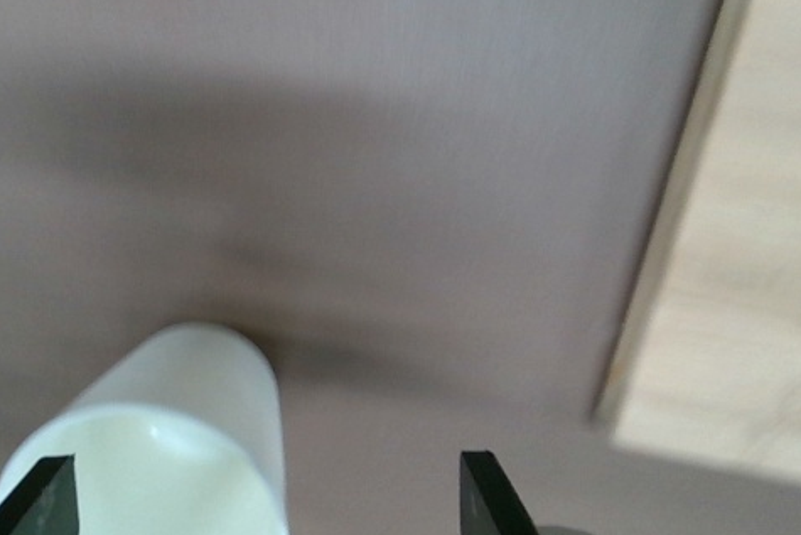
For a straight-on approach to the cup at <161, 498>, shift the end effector 4 centimetres to the left and 4 centimetres down.
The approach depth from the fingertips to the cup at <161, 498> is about 5 centimetres.
